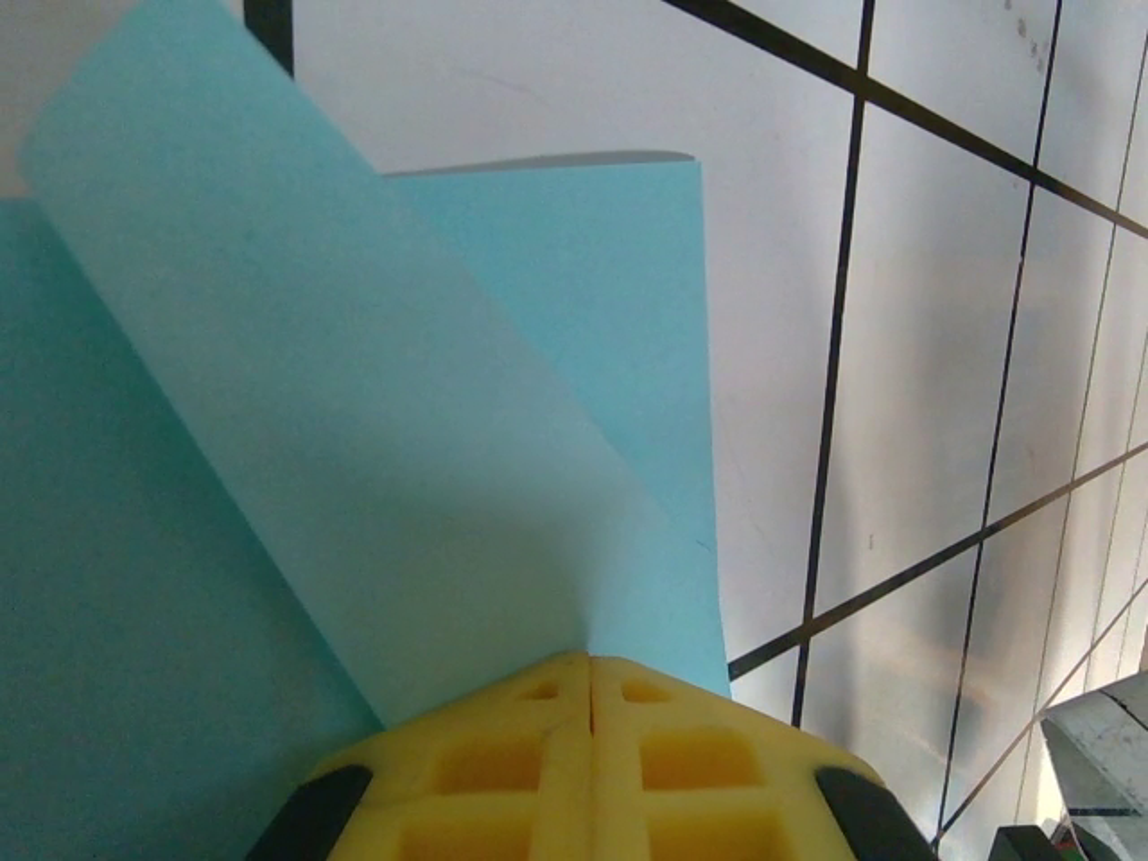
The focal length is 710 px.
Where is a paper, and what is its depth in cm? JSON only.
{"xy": [456, 524], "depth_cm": 7.7}
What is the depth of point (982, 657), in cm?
22.5
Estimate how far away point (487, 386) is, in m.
0.08
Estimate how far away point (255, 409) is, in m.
0.06
